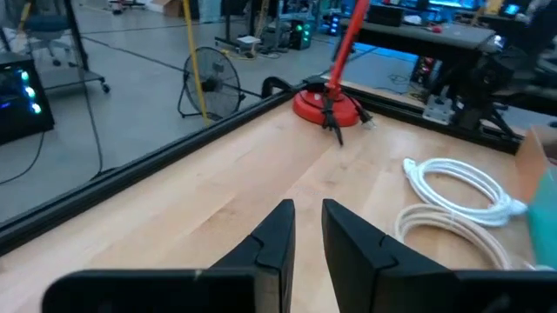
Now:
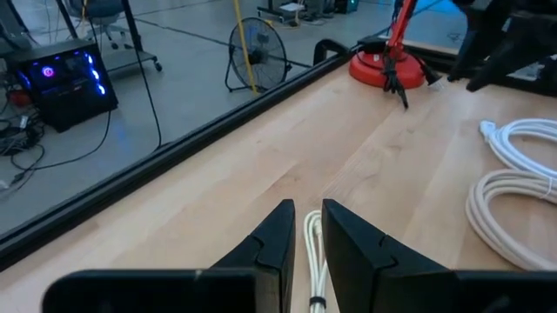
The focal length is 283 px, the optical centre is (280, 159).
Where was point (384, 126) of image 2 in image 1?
[320, 162]
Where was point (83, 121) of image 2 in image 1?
[9, 141]
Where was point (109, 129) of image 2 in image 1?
[41, 151]
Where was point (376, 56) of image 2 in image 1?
[317, 96]
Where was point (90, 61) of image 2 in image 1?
[25, 77]
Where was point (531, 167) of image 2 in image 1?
[440, 201]
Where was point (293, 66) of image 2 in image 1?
[247, 95]
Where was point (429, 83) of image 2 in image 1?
[362, 123]
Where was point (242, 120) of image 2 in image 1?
[183, 152]
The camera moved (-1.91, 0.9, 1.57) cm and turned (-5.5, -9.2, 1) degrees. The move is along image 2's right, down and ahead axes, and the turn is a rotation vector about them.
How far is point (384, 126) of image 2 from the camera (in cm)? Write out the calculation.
In image 1: (320, 162)
Lens distortion: small
Corrected for the turn = (320, 162) rotated by (5.5, 9.2, -1) degrees = (368, 133)
Parallax in x = 368 − 384 = -16 px
Pixels from centre = 368 − 280 = 88 px
Depth = (focal length × move right − pixels from centre × move ahead) ÷ parallax = (283 × (-1.91) − 88 × 1.57) ÷ (-16) = (-540.53 − 138.16) ÷ (-16) = -678.69 ÷ (-16) = 42.4 cm
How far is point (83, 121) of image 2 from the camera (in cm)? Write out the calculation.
In image 1: (9, 141)
Lens distortion: small
Corrected for the turn = (9, 141) rotated by (5.5, 9.2, -1) degrees = (83, 121)
Parallax in x = 83 − 83 = 0 px, too small to triangulate
Estimated depth ≈ 204.8 cm
